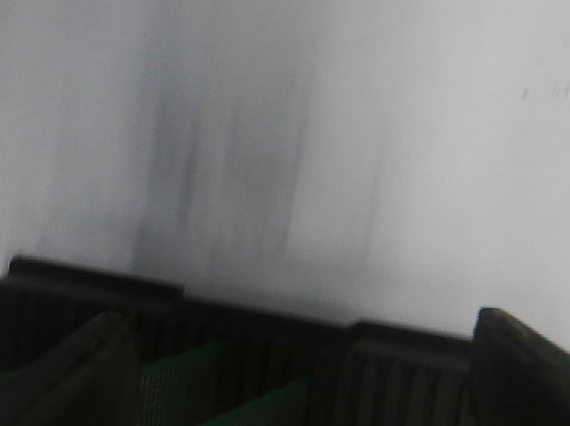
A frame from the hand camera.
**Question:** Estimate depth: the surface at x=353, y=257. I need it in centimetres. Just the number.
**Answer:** 25.7

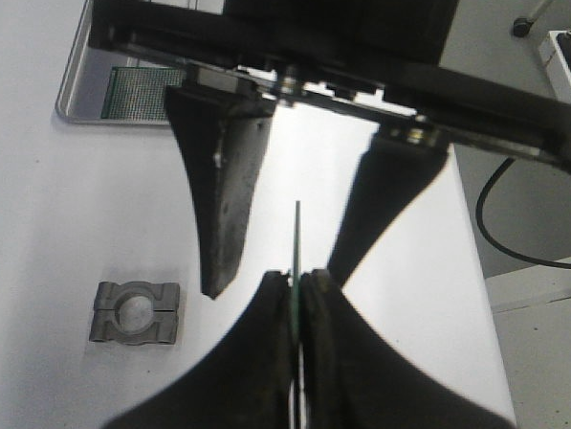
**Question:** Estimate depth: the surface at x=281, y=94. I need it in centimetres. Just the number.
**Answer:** 15.1

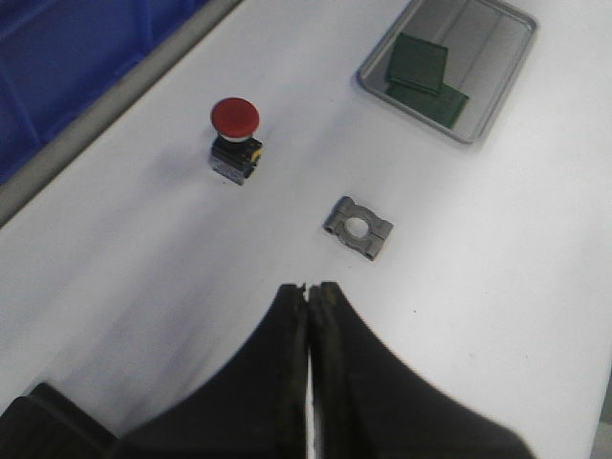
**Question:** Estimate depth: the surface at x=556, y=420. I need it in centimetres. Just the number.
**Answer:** 37.0

